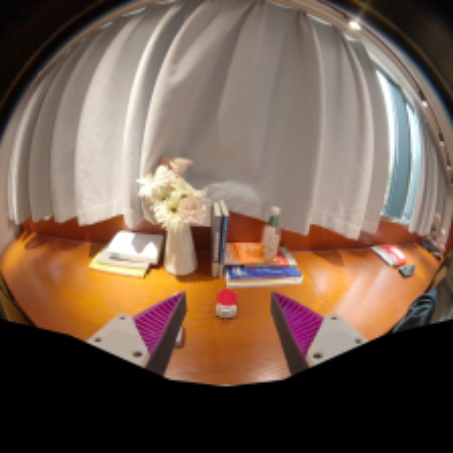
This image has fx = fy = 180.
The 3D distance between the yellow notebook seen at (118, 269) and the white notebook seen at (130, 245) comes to 11.4 centimetres.
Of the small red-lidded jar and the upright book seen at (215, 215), the small red-lidded jar is less tall.
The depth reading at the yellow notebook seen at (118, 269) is 57.3 centimetres.
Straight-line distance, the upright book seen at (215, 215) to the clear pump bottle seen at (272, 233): 21.8 centimetres.
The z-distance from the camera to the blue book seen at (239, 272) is 62.9 centimetres.
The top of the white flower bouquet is 38.8 centimetres above the table.
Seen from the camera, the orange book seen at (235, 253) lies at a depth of 69.1 centimetres.
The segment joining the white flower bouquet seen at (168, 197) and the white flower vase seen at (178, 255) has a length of 21.6 centimetres.
